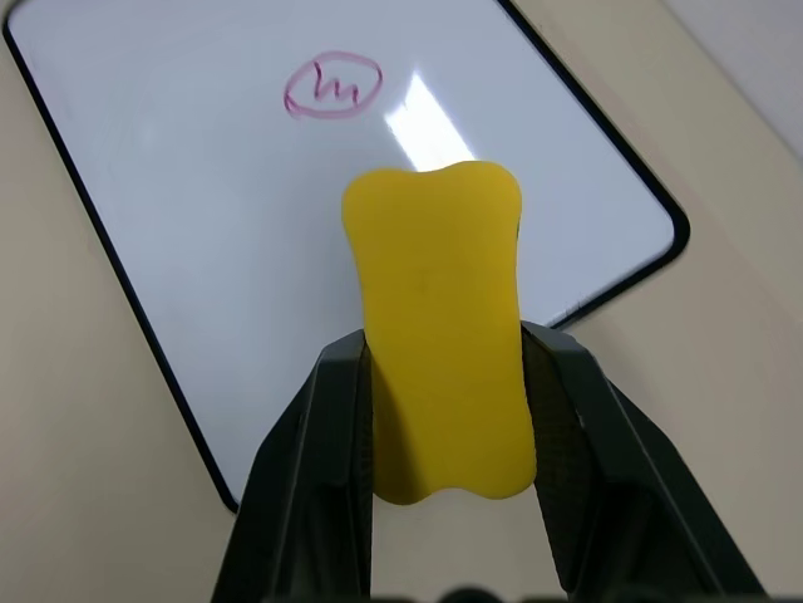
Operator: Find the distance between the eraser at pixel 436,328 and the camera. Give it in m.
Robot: 0.091 m.
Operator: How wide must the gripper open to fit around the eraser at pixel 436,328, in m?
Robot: 0.028 m.
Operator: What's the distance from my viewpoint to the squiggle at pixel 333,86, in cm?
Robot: 19.8 cm.
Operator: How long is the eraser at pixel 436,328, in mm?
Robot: 59 mm.
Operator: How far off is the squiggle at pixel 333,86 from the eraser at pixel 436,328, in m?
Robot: 0.144 m.
